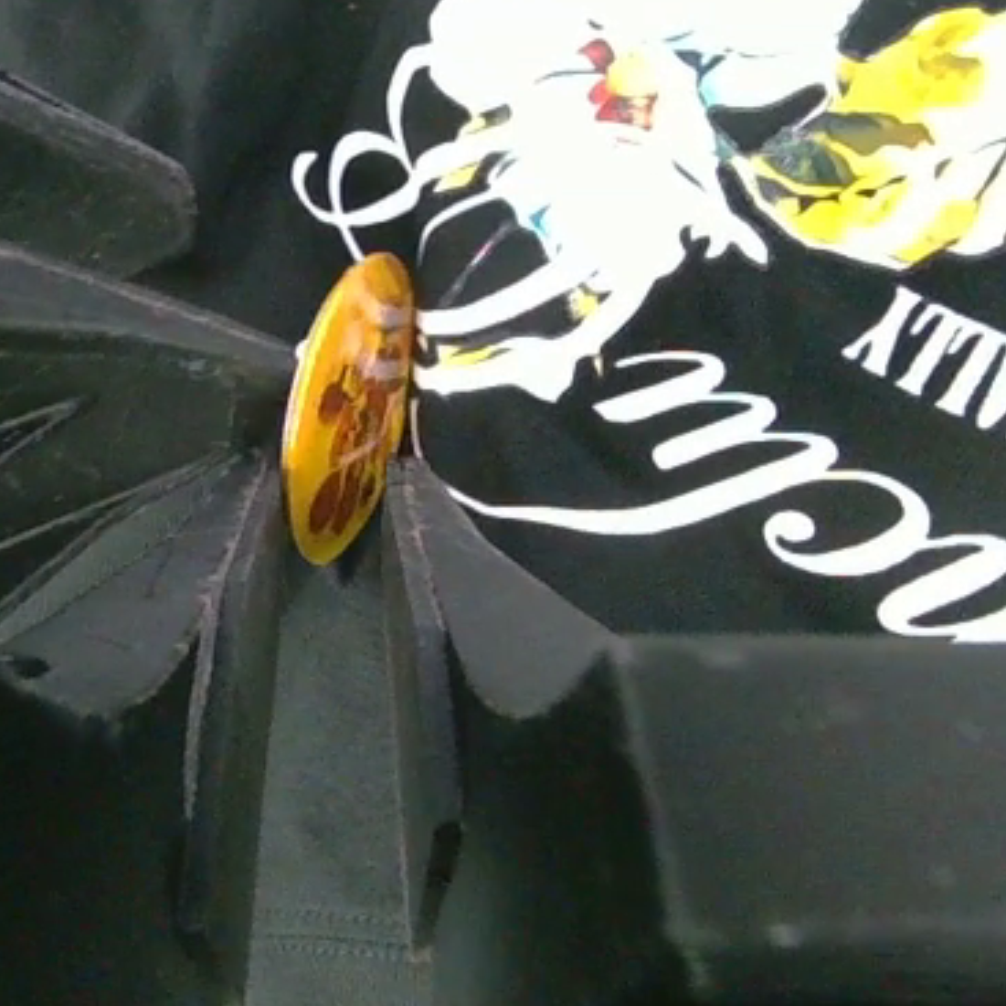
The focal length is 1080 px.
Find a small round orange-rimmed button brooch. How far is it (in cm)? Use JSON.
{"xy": [352, 379], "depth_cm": 14.5}
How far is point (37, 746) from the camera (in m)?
0.04
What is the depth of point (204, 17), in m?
0.18
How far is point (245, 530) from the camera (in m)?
0.11
